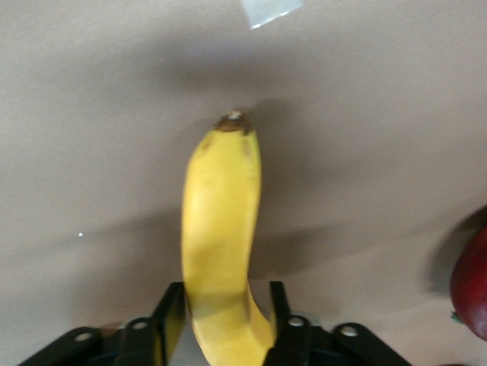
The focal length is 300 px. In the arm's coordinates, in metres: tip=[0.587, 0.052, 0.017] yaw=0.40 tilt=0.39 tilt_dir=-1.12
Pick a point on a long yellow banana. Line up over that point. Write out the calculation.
Long yellow banana: at (221, 229)
Going straight down, the gripper lands at: (227, 298)
Gap right in the image: about 0.000 m
Gap up in the image: about 0.057 m
Image right, in the arm's axes = (cos(yaw), sin(yaw)) = (cos(0.40), sin(0.40)) = (0.921, 0.389)
Image up, in the arm's axes = (-sin(yaw), cos(yaw)) = (-0.389, 0.921)
Move = gap right * image right + gap up * image up = 0.000 * (0.921, 0.389) + 0.057 * (-0.389, 0.921) = (-0.022, 0.052) m
Goal = tip + move = (0.587, 0.052) + (-0.022, 0.052) = (0.565, 0.104) m
Length of the move = sqrt((-0.022)^2 + 0.052^2) = 0.056 m
Lined up already (within 0.02 m)? 0.056 >= 0.02, so no
